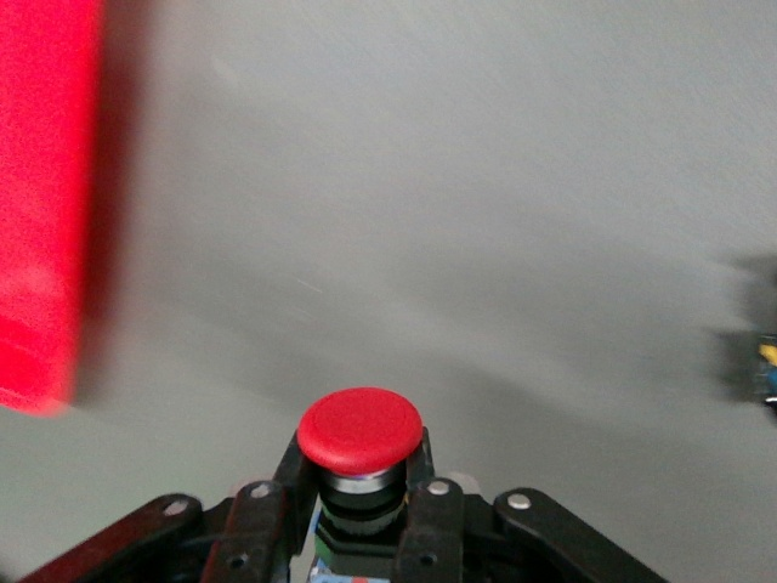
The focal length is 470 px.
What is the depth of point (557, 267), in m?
0.23
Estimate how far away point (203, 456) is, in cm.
32.7
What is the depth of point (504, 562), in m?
0.11
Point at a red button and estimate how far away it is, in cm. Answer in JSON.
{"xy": [357, 431], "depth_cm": 13.3}
